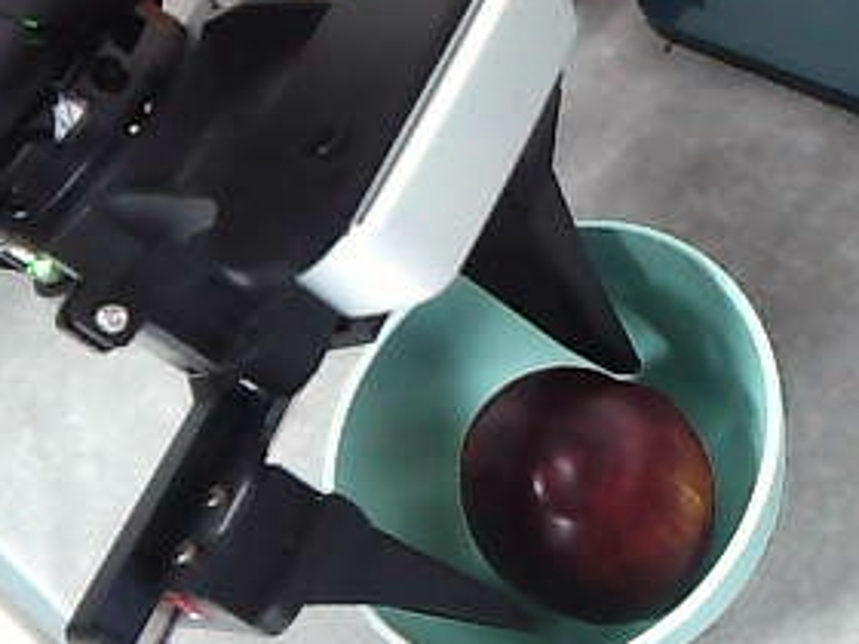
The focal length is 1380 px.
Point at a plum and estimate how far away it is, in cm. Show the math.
Position in the image: (590, 501)
Edges: (461, 495), (713, 495)
Size in pixels = 713 - 461 = 252 px
Real size ≈ 6.0 cm
Distance from the camera = focal length · real size / size in pixels = 1380 · 6.0 / 252 = 32.9 cm
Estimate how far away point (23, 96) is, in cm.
21.7
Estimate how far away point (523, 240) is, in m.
0.298
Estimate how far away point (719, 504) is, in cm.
34.6
